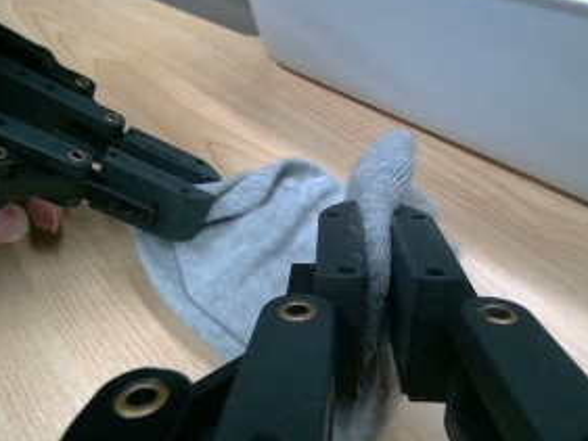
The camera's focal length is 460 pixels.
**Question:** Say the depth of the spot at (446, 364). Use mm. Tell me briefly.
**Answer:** The depth is 74 mm.

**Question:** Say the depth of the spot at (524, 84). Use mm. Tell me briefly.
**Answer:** The depth is 155 mm.

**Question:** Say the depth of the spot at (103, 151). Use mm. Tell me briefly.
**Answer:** The depth is 183 mm.

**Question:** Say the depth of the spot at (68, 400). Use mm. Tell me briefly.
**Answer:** The depth is 161 mm.

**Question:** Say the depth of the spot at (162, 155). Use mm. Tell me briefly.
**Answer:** The depth is 182 mm.

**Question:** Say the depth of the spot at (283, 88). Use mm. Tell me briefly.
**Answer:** The depth is 252 mm.

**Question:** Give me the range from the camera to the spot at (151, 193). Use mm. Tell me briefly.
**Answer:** It's 170 mm away.

